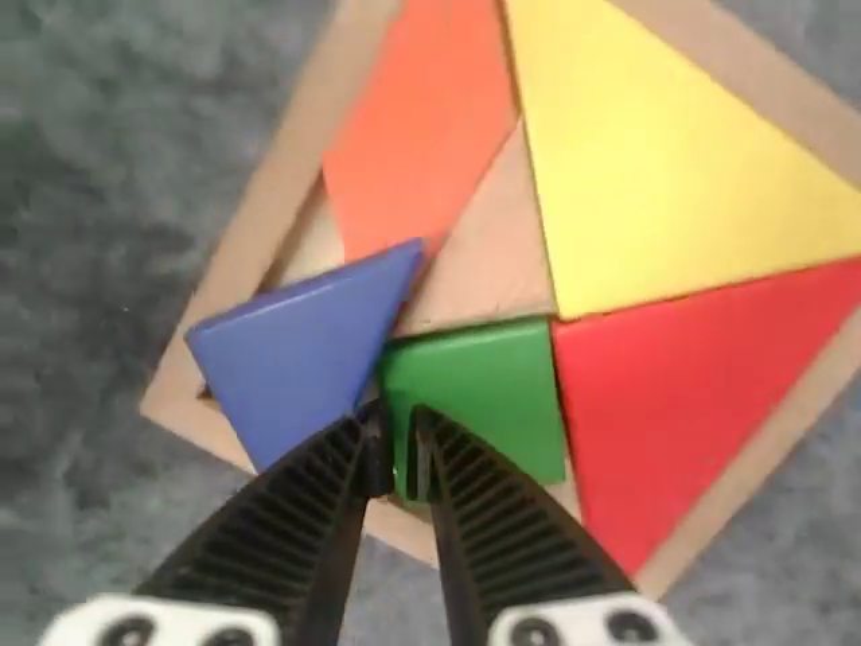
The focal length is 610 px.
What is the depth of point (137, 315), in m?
0.125
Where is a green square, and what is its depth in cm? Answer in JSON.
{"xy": [484, 384], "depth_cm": 11.8}
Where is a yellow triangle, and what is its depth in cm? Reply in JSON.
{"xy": [646, 162], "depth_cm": 11.0}
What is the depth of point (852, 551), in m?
0.146
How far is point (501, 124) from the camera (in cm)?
11.1
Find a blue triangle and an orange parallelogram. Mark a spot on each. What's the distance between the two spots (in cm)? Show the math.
Blue triangle: pixel (297, 355), depth ≈ 10.9 cm
Orange parallelogram: pixel (424, 121), depth ≈ 11.1 cm
Gap across the image ≈ 4.8 cm
Depth gap = 11.1 - 10.9 = 0.2 cm
Straight-line distance = √(gap across the image² + depth gap²) = √(4.8² + 0.2²) = 4.8 cm
